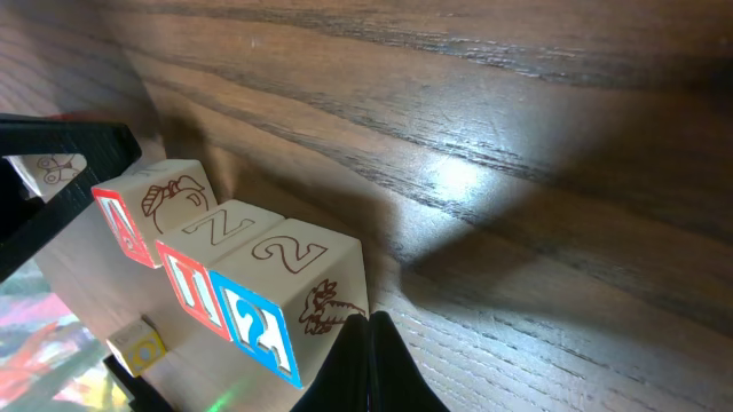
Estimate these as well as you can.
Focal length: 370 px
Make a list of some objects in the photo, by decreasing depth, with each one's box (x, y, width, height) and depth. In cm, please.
- wooden alphabet block: [107, 319, 59, 58]; 30.5 cm
- wooden alphabet block: [92, 159, 124, 109]; 12.1 cm
- wooden alphabet block: [157, 200, 127, 140]; 10.3 cm
- wooden alphabet block: [210, 219, 159, 169]; 8.4 cm

